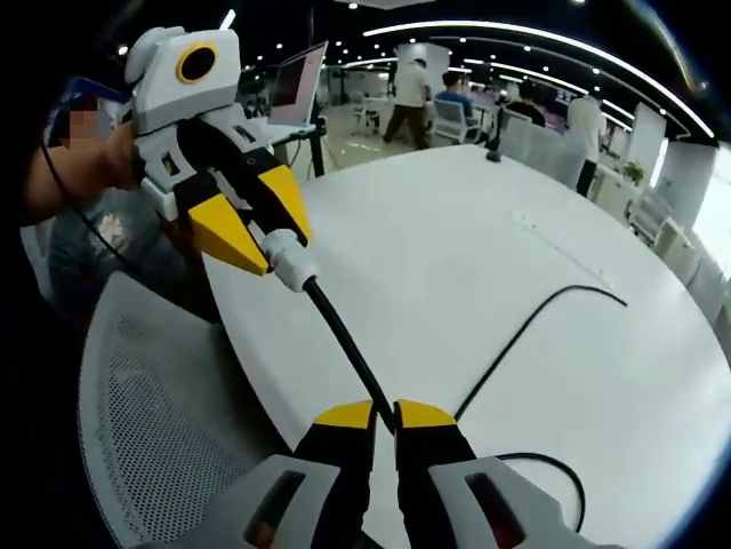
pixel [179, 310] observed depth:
24 cm.
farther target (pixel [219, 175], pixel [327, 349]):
Pixel [327, 349].
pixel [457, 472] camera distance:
5 cm.
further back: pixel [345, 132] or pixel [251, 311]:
Pixel [345, 132].
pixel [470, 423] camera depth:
21 cm.
